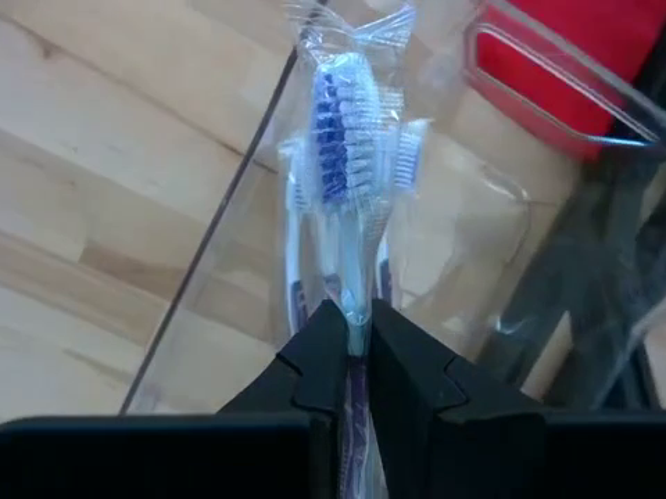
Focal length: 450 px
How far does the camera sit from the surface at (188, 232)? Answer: About 22.3 centimetres
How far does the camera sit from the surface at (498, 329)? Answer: About 26.4 centimetres
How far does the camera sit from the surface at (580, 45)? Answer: About 23.5 centimetres
